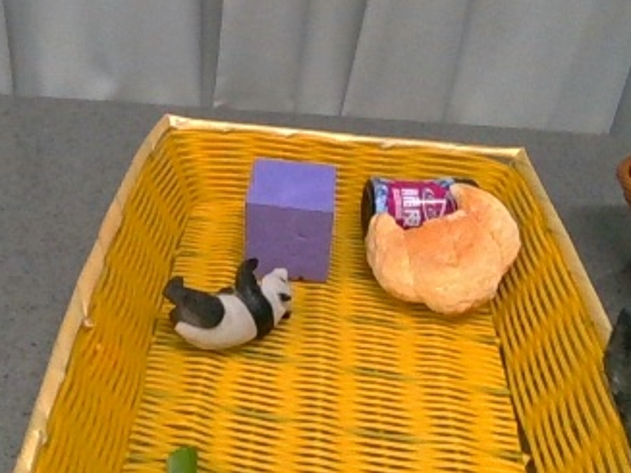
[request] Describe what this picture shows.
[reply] A yellow woven basket on a grey surface holds a toy panda, a purple block, a bread roll and a dark can with a pink and blue label, with a pale curtain behind it.
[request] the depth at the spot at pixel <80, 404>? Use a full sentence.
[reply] By my estimate, the spot at pixel <80, 404> is 35.8 cm from the camera.
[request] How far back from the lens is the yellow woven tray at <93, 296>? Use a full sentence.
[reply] Looking through the camera, the yellow woven tray at <93, 296> is about 40.3 cm away.
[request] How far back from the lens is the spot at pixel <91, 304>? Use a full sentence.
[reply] The spot at pixel <91, 304> is at a depth of 39.8 cm.
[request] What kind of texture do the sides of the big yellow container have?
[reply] Woven, like wicker
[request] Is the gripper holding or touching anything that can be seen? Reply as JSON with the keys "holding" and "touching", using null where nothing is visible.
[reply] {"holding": null, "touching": null}
